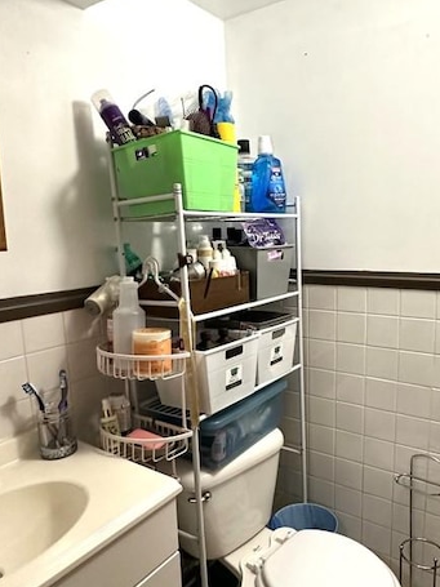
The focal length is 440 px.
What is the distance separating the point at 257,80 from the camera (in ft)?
5.38

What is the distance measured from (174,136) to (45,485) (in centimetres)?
87

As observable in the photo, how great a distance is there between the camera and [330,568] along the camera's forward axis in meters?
1.17

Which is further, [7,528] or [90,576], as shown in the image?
[7,528]

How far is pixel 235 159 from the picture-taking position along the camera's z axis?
4.19 ft

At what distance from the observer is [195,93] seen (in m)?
1.53

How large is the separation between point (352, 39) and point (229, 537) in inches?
63.3

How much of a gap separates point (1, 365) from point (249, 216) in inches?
30.8

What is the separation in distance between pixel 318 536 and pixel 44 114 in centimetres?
142

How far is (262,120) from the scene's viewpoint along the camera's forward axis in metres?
1.65

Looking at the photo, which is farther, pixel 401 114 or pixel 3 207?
pixel 401 114

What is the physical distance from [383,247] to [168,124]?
765 millimetres

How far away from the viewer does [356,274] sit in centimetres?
146

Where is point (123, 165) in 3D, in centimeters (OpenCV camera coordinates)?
(-25, -34, 123)

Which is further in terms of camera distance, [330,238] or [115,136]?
[330,238]

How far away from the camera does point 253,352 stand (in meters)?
1.30

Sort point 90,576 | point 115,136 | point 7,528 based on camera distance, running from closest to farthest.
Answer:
point 90,576
point 7,528
point 115,136

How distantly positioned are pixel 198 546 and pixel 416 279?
3.38ft

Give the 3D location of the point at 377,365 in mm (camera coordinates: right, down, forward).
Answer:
(547, 250, 1442)

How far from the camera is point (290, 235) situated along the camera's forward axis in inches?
62.6

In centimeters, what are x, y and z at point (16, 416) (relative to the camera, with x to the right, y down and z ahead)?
(-50, 31, 115)

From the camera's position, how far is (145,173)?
118cm

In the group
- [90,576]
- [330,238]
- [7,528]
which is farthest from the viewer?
[330,238]
